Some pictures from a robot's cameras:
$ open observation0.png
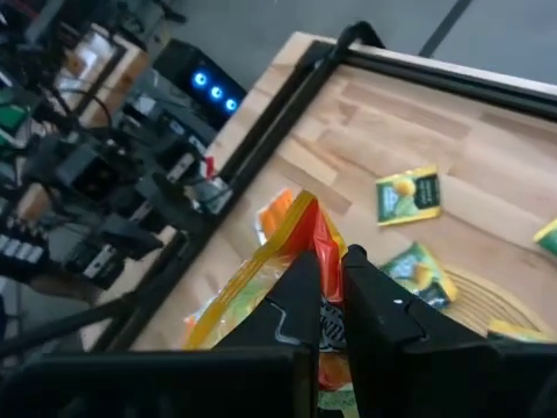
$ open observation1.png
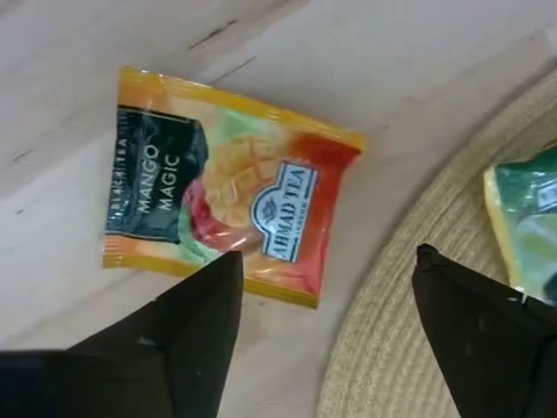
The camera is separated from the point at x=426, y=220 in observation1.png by 13 cm.
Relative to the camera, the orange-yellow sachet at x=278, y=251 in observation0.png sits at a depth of 11 cm.
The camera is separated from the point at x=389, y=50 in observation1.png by 12 cm.
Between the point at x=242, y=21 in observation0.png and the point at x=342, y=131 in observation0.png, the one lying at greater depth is the point at x=242, y=21 in observation0.png.
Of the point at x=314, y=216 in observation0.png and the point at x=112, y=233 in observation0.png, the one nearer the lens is the point at x=314, y=216 in observation0.png.
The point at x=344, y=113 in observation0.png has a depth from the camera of 57 cm.
